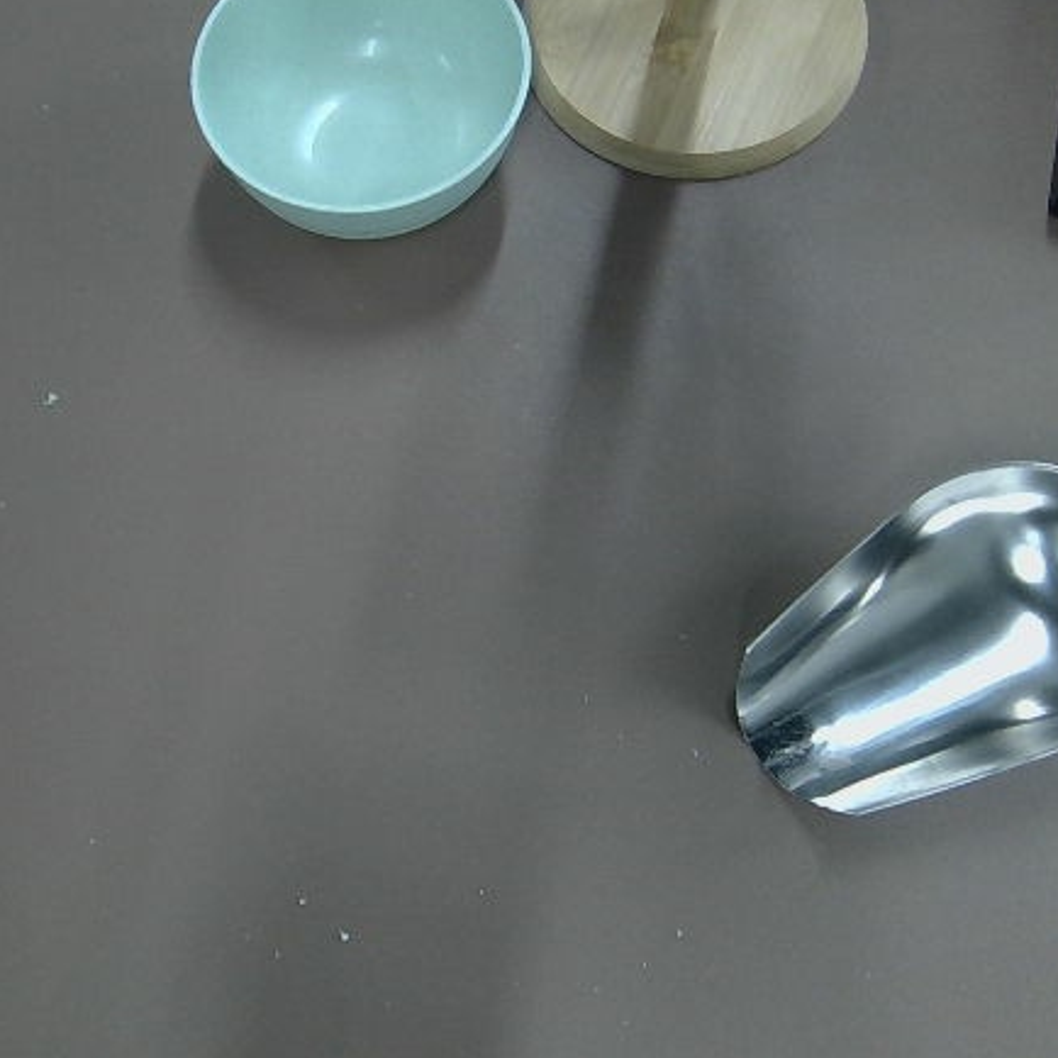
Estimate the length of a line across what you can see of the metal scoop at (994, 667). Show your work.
Physical span ≈ 9.9 cm
Edges: (933, 490), (1028, 764)
Span in pixels = sqrt((1028 - 933)^2 + (764 - 490)^2) = 290 px
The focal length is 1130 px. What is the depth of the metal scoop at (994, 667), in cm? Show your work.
Depth = focal length * physical span / span in pixels = 1130 * 9.9 / 290 = 38.6 cm
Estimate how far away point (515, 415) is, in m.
0.459
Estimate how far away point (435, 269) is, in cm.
48.1
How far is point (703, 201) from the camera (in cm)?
48.3
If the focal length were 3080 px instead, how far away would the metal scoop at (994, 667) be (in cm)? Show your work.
Depth = focal length * physical span / span in pixels = 3080 * 9.9 / 290 = 105.1 cm
